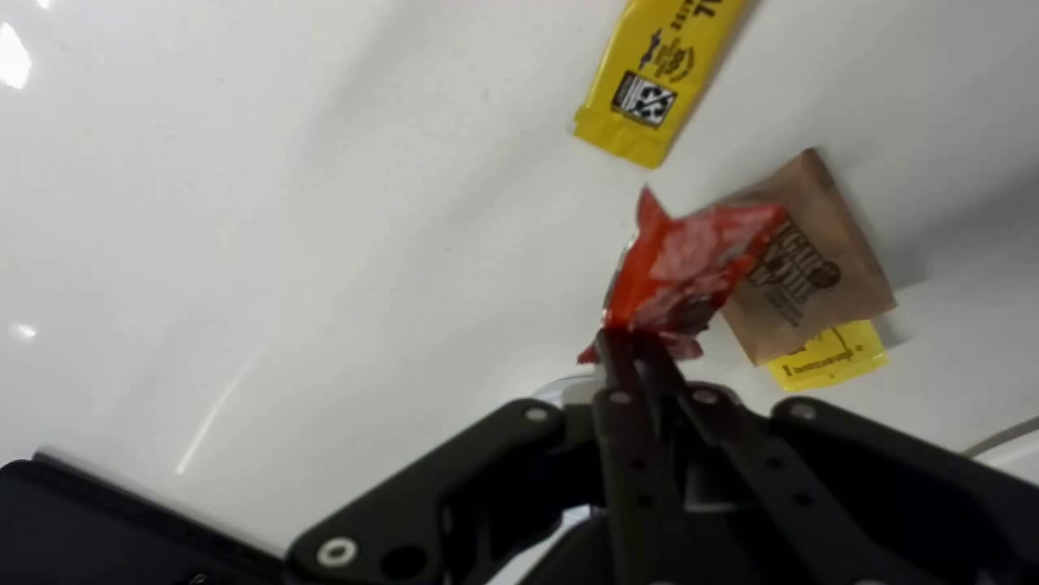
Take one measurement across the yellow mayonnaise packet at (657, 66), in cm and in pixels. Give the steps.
True size: about 2.8 cm
Edge pixels: (610, 45), (703, 88)
Apparent size = sqrt((703 - 610)^2 + (88 - 45)^2) = 102 px
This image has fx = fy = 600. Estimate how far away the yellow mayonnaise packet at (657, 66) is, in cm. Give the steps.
Depth = focal length * true size / apparent size = 600 * 2.8 / 102 = 16.5 cm
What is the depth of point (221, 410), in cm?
29.5
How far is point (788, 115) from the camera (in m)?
0.170
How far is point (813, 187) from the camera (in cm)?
17.5
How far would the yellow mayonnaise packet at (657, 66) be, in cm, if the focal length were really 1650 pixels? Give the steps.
Depth = focal length * true size / apparent size = 1650 * 2.8 / 102 = 45.3 cm
